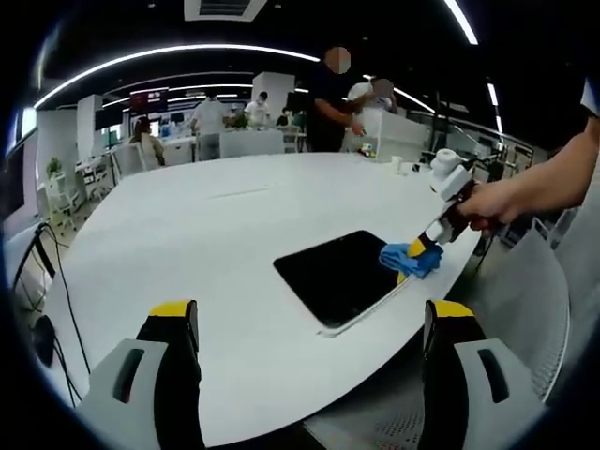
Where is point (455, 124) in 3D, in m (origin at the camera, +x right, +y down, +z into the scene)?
(3.853, -2.619, 3.597)

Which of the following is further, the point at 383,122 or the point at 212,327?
the point at 383,122

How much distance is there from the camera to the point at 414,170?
1271 mm

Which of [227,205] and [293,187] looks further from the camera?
[293,187]

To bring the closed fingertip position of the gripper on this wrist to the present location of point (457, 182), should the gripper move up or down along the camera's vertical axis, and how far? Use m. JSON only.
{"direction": "up", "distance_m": 0.116}

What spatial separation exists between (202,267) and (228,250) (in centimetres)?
6.8

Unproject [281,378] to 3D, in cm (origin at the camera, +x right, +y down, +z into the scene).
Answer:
(-2.9, 17.1, 17.1)

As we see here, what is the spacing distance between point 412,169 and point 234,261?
4.690 feet

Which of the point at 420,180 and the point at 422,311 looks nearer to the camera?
the point at 422,311

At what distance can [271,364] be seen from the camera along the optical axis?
0.186 meters

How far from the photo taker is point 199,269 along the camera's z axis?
31.6cm

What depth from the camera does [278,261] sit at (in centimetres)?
35.6

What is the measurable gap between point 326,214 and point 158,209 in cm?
55.0

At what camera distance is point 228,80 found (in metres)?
3.895

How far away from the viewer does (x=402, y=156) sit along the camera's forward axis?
146.0 cm

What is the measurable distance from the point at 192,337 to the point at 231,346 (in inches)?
6.41

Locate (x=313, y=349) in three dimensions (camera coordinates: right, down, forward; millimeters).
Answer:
(8, 152, 208)

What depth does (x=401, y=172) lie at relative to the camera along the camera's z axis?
3.860 ft

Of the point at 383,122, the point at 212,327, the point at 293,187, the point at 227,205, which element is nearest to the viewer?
the point at 212,327

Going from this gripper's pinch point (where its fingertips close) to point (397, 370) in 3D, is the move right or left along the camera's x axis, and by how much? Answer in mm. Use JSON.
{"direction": "right", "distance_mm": 112}

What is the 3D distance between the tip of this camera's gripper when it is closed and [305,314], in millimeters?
152

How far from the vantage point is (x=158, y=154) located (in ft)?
4.988

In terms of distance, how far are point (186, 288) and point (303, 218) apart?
333mm

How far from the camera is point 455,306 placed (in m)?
0.083

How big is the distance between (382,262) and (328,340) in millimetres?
198

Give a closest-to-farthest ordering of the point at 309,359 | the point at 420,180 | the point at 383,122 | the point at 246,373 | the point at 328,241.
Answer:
1. the point at 246,373
2. the point at 309,359
3. the point at 328,241
4. the point at 420,180
5. the point at 383,122

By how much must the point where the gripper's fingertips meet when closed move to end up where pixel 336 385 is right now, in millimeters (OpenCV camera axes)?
(34, 127, 40)
